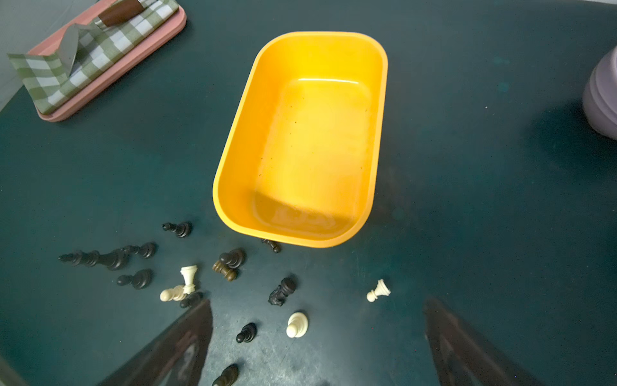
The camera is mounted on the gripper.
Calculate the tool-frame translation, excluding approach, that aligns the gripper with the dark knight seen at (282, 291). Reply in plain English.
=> The alignment correction needed for the dark knight seen at (282, 291) in the tool frame is 3.4 centimeters left and 11.3 centimeters down.
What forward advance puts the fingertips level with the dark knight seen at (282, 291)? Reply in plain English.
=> Depth-wise, along the approach, the dark knight seen at (282, 291) lies in front of the fingers by 10.5 centimeters.
